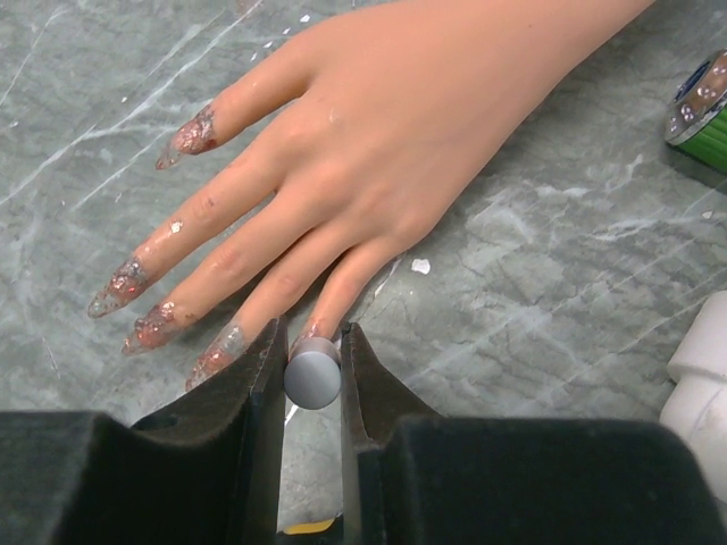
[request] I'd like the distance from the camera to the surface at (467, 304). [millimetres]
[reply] 193 millimetres.
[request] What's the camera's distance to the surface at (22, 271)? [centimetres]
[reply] 22.3 centimetres.
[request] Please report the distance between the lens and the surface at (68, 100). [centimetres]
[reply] 23.6 centimetres.
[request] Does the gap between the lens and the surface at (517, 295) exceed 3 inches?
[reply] Yes.
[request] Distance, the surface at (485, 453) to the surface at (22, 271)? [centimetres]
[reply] 25.6 centimetres.
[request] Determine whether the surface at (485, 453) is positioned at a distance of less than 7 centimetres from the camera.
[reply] Yes.
